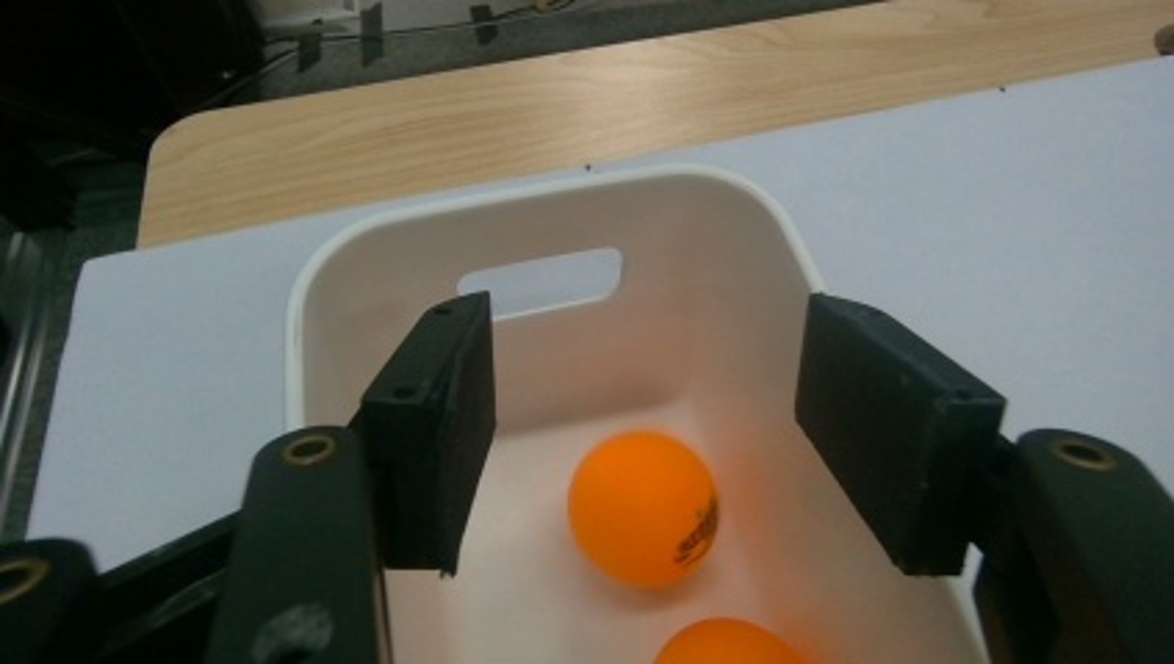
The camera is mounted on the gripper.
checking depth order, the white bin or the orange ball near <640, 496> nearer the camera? the orange ball
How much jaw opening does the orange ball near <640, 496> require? 39 millimetres
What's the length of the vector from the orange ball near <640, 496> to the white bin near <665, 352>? 45 millimetres
